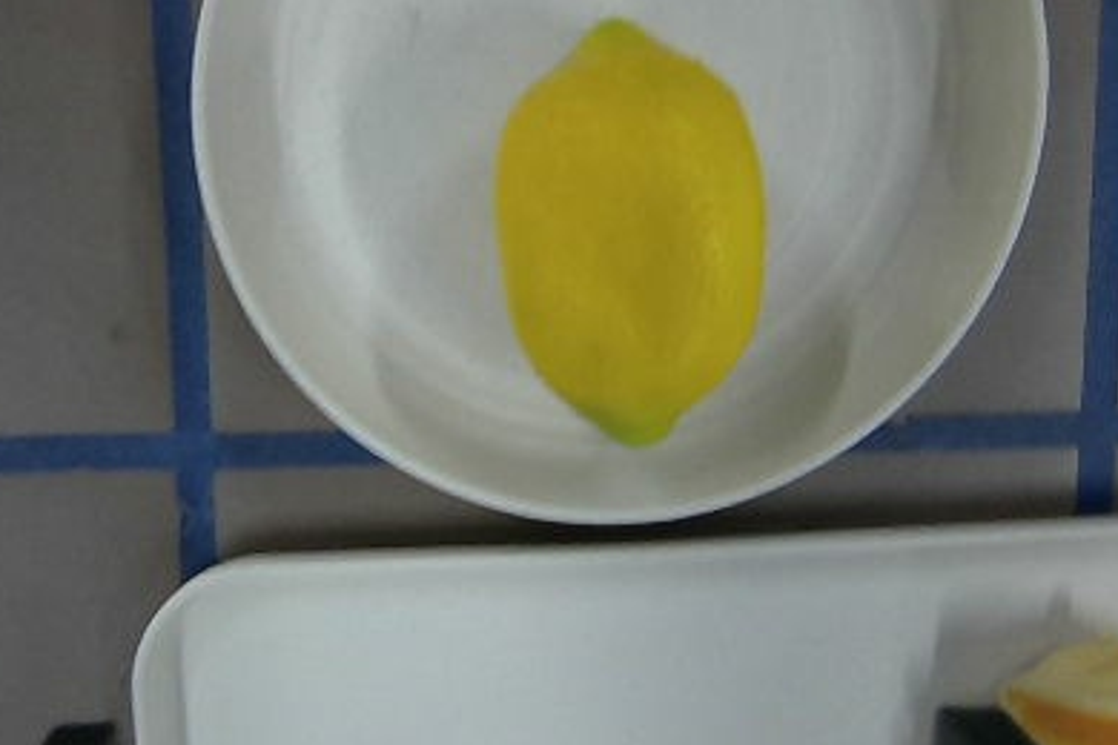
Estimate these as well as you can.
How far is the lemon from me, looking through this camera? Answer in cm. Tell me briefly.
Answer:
The depth is 27.5 cm.
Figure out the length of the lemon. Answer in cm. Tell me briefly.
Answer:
I'd say 9.5 cm.
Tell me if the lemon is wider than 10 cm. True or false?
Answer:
false
